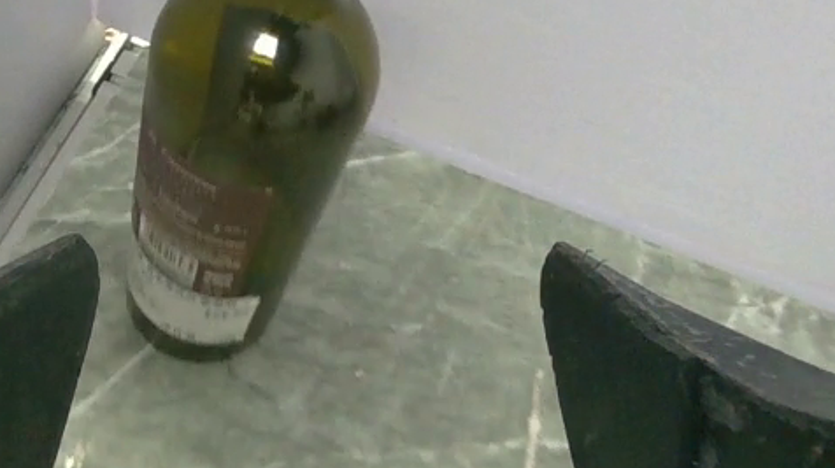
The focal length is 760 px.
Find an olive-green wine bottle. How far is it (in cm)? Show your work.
Location: (264, 55)
Edges: (154, 28), (378, 60)
Size in pixels = √((378 − 154)² + (60 − 28)²) = 226 px
Real size ≈ 6.8 cm
Distance from the camera = focal length × real size / size in pixels = 760 × 6.8 / 226 = 22.9 cm
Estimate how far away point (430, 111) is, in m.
0.46
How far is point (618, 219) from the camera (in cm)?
48.4
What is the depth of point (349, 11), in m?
0.22
